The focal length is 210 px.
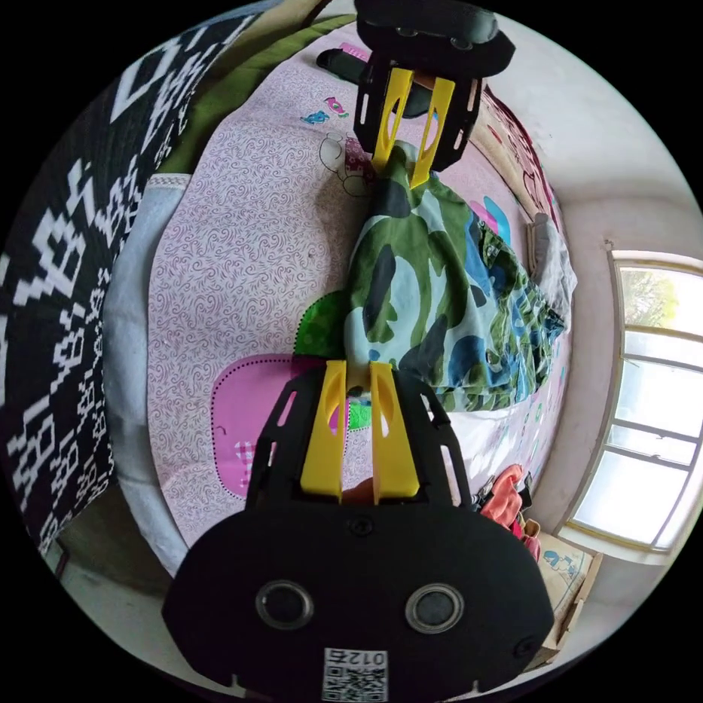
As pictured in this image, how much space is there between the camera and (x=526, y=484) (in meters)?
0.808

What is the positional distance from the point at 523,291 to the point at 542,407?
87.0 centimetres

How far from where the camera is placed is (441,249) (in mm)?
268

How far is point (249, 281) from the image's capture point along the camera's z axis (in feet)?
0.628

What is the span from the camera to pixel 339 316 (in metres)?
0.241

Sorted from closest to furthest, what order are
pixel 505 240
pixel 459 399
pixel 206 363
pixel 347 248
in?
pixel 206 363
pixel 347 248
pixel 459 399
pixel 505 240

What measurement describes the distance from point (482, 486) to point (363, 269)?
30.54 inches

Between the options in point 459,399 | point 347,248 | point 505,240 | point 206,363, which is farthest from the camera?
point 505,240

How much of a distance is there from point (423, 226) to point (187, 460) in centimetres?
40.7

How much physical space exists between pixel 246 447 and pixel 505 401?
1.644ft

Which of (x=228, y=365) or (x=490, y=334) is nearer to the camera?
(x=228, y=365)

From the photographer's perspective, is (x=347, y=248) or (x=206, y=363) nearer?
(x=206, y=363)

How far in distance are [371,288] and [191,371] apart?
205 mm

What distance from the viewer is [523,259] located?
21.12 inches

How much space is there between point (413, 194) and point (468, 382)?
0.296 meters

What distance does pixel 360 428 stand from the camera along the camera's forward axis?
0.925 ft

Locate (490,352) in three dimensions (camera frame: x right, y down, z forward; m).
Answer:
(0.257, -0.001, 0.345)

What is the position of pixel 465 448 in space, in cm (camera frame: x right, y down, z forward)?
(27.3, 23.0, 43.2)

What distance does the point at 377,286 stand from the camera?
22.4cm

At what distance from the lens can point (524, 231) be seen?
0.557m

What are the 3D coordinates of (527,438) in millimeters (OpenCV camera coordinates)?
(859, 416, 765)

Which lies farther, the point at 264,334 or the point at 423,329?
the point at 423,329

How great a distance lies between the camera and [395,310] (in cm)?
24.2
